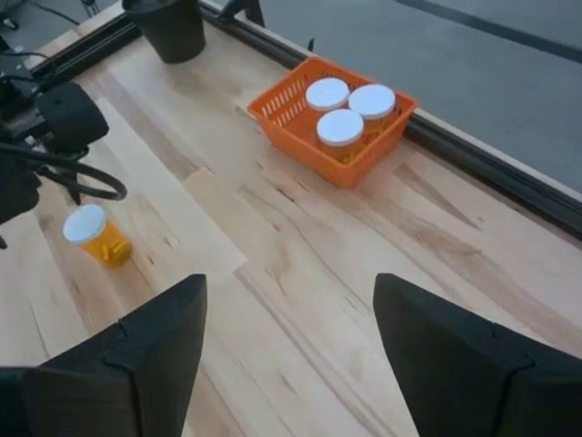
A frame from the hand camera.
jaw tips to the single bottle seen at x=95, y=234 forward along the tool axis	26.6 cm
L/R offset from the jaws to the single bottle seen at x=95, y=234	Left: 16.8 cm
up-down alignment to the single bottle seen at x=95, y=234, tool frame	Down: 9.5 cm
